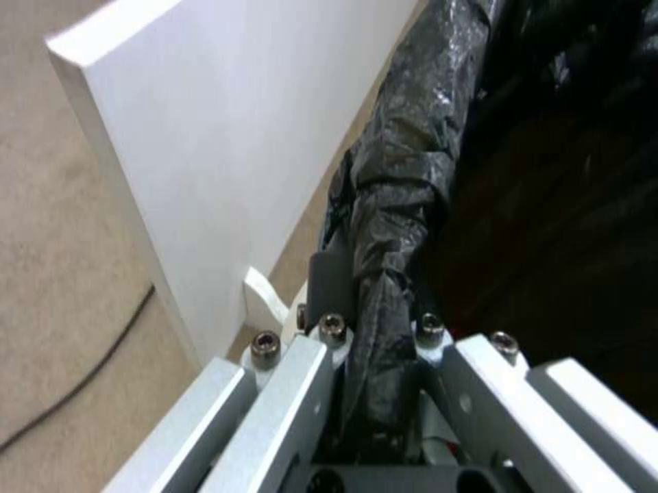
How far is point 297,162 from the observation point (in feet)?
1.83

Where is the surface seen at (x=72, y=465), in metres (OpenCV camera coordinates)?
(-0.357, 0.231, 0.463)

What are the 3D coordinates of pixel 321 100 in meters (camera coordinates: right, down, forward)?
(-0.013, -0.186, 0.571)

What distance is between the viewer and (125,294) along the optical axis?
58.6cm

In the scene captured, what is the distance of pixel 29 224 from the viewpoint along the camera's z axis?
2.077ft

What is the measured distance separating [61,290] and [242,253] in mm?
368

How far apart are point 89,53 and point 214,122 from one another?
0.12 metres

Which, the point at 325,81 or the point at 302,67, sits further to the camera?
the point at 325,81

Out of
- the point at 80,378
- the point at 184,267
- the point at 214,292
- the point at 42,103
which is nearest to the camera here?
the point at 184,267

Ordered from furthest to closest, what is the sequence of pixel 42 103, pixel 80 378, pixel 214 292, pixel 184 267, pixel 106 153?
pixel 42 103 → pixel 80 378 → pixel 214 292 → pixel 184 267 → pixel 106 153

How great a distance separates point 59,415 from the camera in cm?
49.0

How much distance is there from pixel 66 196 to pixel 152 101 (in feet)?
1.94

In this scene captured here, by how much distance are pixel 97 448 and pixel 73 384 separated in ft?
0.30

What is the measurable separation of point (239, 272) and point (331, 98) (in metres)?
0.30

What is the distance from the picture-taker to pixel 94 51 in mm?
197

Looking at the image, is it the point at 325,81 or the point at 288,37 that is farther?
the point at 325,81

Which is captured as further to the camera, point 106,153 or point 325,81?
point 325,81

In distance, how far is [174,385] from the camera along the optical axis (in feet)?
1.72

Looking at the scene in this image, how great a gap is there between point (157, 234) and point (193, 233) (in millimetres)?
53

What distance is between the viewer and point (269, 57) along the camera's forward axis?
0.37 metres

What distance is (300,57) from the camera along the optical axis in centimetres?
44.5

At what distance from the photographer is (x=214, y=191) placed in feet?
1.15

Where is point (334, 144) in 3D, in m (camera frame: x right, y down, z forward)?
(0.013, -0.169, 0.746)
